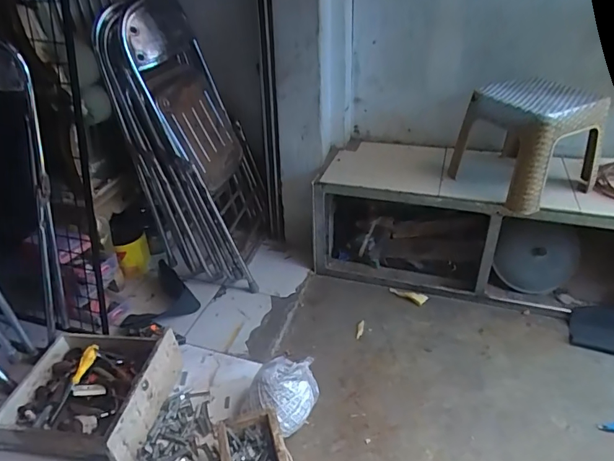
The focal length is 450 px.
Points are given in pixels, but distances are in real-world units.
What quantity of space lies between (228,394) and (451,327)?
2.417 feet

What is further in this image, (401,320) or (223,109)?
(223,109)

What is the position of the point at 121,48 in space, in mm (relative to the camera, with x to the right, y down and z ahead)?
(-504, -496, 1204)

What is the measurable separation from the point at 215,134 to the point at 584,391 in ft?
4.56

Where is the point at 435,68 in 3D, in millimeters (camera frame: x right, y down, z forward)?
(458, -576, 1600)

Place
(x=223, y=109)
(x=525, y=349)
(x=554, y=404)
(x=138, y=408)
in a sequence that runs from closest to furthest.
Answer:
1. (x=138, y=408)
2. (x=554, y=404)
3. (x=525, y=349)
4. (x=223, y=109)

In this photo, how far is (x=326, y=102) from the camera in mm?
1582

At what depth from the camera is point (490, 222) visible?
1.41 m

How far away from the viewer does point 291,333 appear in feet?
4.77

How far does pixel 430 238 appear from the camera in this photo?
159.5 cm

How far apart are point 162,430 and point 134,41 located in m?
1.07

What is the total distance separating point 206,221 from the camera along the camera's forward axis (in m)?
1.58

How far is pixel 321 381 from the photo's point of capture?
128.7 centimetres

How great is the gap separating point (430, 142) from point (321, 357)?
2.988 feet

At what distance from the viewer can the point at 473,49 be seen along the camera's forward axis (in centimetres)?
153.1

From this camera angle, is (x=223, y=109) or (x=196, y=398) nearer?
(x=196, y=398)

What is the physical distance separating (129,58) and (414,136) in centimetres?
105.2

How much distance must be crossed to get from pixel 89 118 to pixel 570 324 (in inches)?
61.70

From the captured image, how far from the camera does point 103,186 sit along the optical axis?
1.45 metres

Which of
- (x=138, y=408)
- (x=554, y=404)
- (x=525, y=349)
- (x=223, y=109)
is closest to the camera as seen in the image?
(x=138, y=408)

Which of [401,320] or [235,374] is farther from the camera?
[401,320]

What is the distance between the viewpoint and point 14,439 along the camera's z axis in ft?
3.58

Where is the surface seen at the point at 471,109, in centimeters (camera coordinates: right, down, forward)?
(51.3, -37.6, 140.8)
